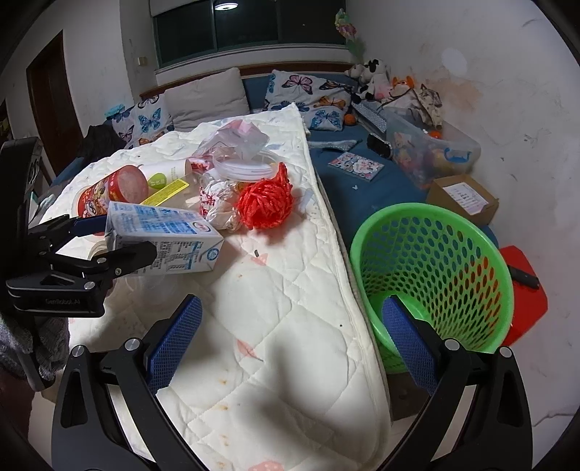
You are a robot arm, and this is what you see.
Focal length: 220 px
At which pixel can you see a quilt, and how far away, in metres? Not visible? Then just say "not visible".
x=276, y=326, 0.177 m
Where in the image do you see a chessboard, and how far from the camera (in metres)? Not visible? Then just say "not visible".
not visible
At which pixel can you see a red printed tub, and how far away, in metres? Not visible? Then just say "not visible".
x=109, y=192, 0.197 m
